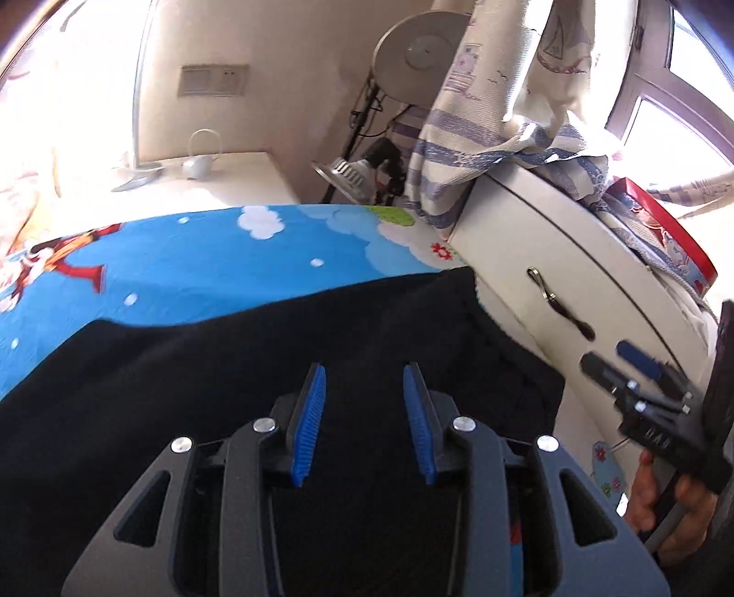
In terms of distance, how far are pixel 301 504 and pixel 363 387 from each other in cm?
9.0

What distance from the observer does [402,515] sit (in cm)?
13.6

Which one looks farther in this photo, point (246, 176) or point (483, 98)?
point (246, 176)

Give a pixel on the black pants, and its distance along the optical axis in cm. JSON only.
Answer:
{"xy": [284, 367], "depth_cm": 17.9}

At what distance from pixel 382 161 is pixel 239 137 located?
386mm

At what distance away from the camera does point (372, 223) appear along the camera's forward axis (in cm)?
41.7

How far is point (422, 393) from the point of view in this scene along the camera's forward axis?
0.298 ft

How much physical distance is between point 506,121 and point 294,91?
1.780 ft

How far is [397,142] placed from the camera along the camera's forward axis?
0.633 metres

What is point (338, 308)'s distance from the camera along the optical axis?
22.3cm

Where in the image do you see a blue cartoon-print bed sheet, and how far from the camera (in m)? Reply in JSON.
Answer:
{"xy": [183, 271], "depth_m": 0.244}

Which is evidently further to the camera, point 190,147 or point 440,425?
point 190,147

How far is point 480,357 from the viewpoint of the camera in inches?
8.91

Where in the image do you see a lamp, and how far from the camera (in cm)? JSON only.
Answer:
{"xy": [348, 172], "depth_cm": 50.6}

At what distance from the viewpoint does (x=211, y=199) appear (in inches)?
16.23

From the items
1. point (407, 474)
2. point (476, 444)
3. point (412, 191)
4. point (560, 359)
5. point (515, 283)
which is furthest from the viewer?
point (412, 191)

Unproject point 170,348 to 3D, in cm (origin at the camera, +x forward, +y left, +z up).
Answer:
(15.5, 13.0, -3.1)

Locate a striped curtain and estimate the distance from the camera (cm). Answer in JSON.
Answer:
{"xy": [486, 119], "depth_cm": 31.7}

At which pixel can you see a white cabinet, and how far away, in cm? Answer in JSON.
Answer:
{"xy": [550, 285], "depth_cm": 30.9}

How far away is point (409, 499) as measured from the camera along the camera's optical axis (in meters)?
0.144

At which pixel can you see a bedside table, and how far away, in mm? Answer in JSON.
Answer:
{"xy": [220, 178], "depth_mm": 476}

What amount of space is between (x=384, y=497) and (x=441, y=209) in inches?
15.06

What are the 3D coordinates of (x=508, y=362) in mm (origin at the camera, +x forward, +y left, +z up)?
(226, -128, -54)
